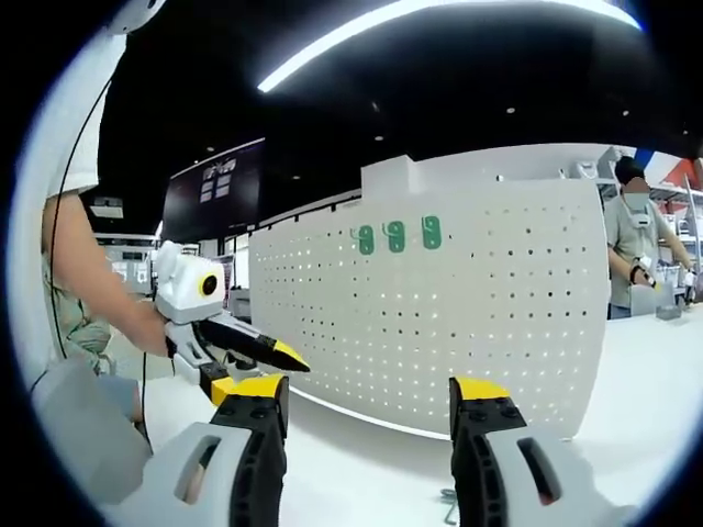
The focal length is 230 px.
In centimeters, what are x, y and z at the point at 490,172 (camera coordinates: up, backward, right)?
(115.2, -230.8, 149.0)

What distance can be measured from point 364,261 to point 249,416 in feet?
1.006

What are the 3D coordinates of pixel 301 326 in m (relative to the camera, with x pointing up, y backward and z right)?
(-0.113, -0.440, -0.126)

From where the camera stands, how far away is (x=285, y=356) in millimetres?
235

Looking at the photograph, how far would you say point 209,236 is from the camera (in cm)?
72.0

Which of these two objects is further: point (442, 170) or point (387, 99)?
point (442, 170)

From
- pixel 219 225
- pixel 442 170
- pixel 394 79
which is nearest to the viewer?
pixel 219 225

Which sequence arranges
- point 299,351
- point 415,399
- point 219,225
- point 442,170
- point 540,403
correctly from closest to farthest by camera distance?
1. point 540,403
2. point 415,399
3. point 299,351
4. point 219,225
5. point 442,170

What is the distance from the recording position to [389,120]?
2.308 m

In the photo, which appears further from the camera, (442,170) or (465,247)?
(442,170)

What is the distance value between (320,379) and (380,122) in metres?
2.766

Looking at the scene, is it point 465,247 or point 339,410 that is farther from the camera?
point 339,410

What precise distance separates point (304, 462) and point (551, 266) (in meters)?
0.414

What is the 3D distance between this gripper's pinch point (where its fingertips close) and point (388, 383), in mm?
243

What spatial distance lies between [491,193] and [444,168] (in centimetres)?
282.6

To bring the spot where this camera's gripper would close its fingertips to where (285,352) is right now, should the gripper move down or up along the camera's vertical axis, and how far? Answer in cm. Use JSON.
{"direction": "down", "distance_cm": 3.7}

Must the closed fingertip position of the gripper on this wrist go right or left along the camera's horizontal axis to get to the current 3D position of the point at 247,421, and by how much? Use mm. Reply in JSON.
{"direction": "left", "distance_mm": 50}

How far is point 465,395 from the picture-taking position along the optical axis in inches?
3.08

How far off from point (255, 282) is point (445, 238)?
461mm

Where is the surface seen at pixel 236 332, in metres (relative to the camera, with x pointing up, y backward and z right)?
(-0.070, -0.227, -0.145)

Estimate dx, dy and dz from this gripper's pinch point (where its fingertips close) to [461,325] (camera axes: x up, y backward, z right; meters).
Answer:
(-0.017, -0.149, 0.114)

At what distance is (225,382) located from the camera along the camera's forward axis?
14.8cm

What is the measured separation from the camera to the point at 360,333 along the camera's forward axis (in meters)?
0.363

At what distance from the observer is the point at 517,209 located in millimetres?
236

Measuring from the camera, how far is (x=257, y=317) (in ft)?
1.757

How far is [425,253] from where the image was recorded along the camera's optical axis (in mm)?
305

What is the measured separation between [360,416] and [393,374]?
0.122 m
